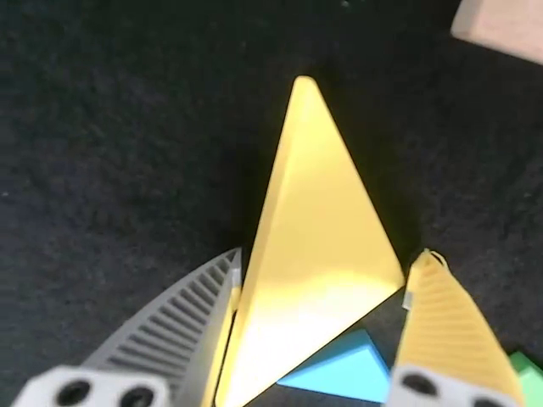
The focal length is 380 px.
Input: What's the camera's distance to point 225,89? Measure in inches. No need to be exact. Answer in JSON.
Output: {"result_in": 4}
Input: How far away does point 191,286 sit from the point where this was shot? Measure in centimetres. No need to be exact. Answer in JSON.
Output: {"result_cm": 10}
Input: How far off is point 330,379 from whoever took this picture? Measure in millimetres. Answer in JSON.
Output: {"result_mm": 131}
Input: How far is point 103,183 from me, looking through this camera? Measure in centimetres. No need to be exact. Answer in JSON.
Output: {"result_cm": 10}
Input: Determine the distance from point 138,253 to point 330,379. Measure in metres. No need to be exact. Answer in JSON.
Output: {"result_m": 0.08}
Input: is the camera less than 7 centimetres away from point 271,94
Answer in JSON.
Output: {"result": false}
